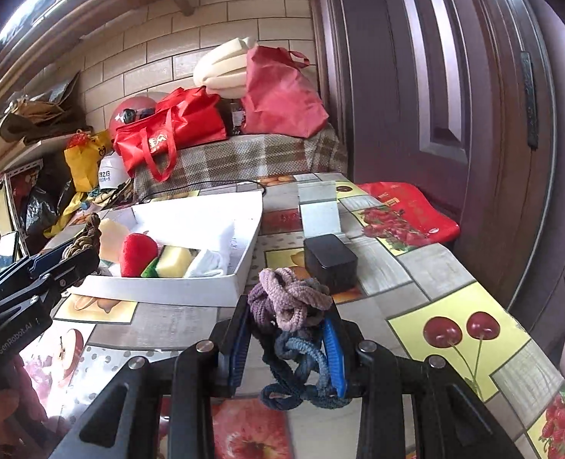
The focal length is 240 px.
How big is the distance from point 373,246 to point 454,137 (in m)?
0.40

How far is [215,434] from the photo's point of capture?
0.10m

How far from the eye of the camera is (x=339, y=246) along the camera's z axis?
0.759ft

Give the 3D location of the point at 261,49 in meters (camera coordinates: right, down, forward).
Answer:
(-0.064, -0.534, 0.545)

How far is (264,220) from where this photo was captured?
0.38m

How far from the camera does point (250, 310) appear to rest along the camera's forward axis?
0.10 meters

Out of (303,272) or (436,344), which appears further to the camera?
(303,272)

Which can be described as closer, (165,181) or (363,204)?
(363,204)

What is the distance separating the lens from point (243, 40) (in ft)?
1.90

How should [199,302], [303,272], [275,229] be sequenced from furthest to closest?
1. [275,229]
2. [303,272]
3. [199,302]

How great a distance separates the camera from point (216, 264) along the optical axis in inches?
9.06

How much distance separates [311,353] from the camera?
0.284 ft

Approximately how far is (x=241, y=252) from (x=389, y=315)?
18.8cm

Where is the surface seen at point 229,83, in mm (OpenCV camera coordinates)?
(-172, -474, 648)

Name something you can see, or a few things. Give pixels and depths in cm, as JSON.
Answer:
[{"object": "small case", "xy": [329, 263], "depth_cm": 20.7}, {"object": "table", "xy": [442, 272], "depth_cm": 20.5}]

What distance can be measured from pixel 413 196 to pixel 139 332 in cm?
67.9

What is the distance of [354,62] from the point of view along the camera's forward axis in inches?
21.61

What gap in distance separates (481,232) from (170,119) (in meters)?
0.84
